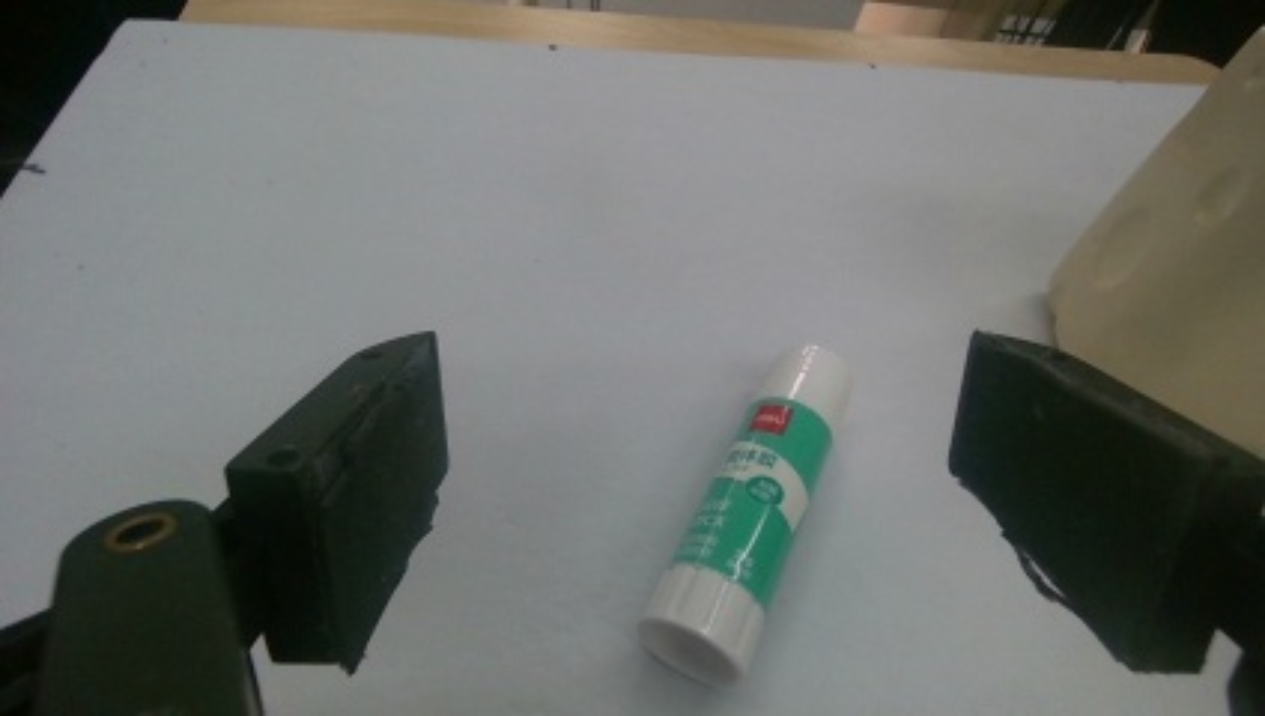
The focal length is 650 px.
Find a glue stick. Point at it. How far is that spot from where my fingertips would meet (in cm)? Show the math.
Where the fingertips would meet: pixel (691, 394), depth ~ 11.2 cm
Glue stick: pixel (699, 625), depth ~ 13.3 cm
Forward = object depth - fingertip depth = 13.3 - 11.2 = 2.1 cm
Right of the fingertips ~ 0.4 cm
Down from the fingertips ~ 4.9 cm
Straight-line distance = sqrt(forward**2 + right**2 + down**2) = sqrt(2.1**2 + 0.4**2 + 4.9**2) = 5.3 cm
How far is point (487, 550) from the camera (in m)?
0.16
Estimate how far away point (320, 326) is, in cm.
20.1
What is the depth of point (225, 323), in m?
0.20
